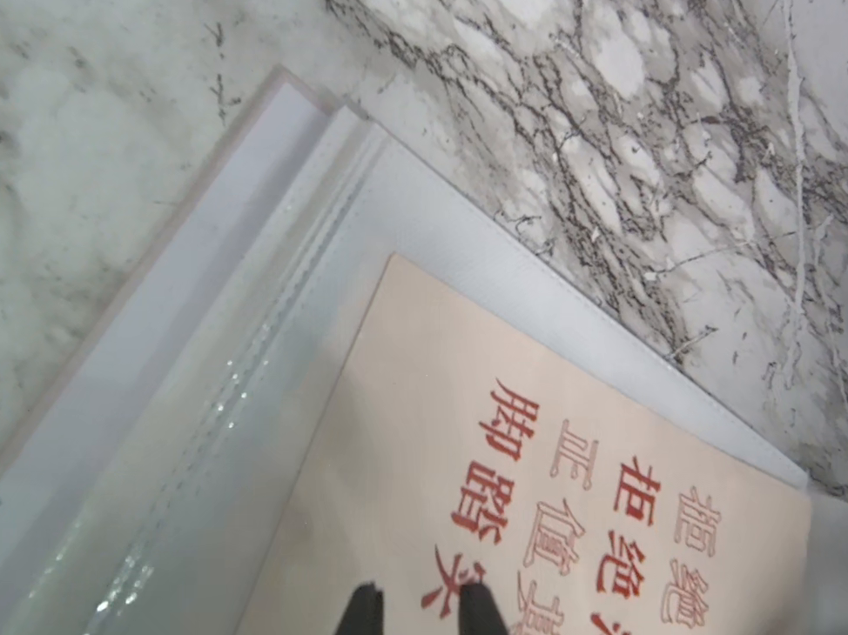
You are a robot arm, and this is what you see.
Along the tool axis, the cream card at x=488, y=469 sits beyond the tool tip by 36 mm.
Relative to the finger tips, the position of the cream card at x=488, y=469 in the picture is higher.
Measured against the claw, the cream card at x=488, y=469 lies right.
